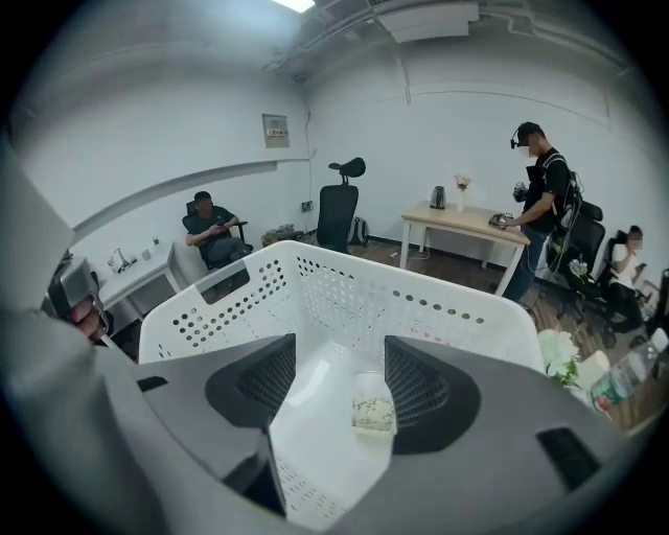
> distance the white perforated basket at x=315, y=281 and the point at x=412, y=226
2.28 m
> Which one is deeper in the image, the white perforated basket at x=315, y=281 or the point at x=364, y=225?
The point at x=364, y=225
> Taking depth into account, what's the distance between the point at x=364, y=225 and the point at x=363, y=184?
0.67 m
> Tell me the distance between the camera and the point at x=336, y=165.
1.17 m
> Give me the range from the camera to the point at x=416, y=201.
1.97 m
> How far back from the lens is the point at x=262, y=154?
2.06 m
